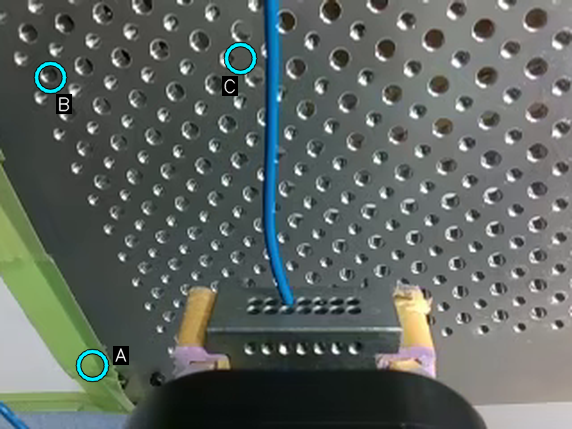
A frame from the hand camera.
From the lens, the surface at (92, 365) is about 38.2 centimeters away.
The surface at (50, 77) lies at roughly 26.9 centimeters from the camera.
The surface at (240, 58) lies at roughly 24.7 centimeters from the camera.
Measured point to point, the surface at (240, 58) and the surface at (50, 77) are 9.7 centimeters apart.
